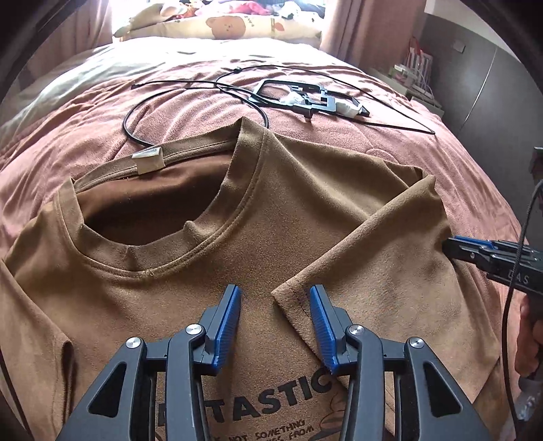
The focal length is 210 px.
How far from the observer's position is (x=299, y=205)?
144 millimetres

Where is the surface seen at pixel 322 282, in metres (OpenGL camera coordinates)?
(0.030, -0.028, -0.121)

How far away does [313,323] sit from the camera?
0.348 feet

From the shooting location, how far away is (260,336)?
0.106 m

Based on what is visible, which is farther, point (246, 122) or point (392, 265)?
point (246, 122)

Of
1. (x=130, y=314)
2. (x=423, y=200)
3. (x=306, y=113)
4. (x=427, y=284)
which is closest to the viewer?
(x=130, y=314)

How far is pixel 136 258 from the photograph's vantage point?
4.45 inches

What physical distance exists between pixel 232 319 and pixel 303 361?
46 mm

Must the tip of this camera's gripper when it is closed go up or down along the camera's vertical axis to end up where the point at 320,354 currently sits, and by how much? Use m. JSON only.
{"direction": "down", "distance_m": 0.031}

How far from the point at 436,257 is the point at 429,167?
5.39 inches

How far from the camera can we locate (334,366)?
0.065 meters

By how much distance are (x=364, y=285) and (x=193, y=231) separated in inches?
4.45

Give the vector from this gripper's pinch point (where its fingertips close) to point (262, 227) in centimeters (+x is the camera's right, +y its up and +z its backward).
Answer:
(-0.6, 4.0, -0.5)

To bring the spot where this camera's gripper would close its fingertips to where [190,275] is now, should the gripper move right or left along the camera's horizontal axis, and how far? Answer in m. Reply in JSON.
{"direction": "left", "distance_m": 0.049}

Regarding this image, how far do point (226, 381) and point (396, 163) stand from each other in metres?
0.248

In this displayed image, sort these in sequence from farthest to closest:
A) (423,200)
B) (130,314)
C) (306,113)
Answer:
(306,113)
(423,200)
(130,314)

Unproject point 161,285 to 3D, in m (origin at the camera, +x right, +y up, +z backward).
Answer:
(-0.067, -0.030, -0.112)

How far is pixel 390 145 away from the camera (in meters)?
0.204

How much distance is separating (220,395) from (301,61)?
0.645 m

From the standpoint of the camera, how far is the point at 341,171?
0.536 ft

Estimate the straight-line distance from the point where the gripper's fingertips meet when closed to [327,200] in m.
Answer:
0.075

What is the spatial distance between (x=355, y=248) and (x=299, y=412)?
0.107 meters

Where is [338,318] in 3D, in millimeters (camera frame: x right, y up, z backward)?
(30, -38, -89)

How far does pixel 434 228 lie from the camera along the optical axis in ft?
0.471

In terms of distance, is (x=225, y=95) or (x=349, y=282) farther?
(x=225, y=95)

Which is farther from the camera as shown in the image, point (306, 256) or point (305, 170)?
point (305, 170)

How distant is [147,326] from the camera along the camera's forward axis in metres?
0.098
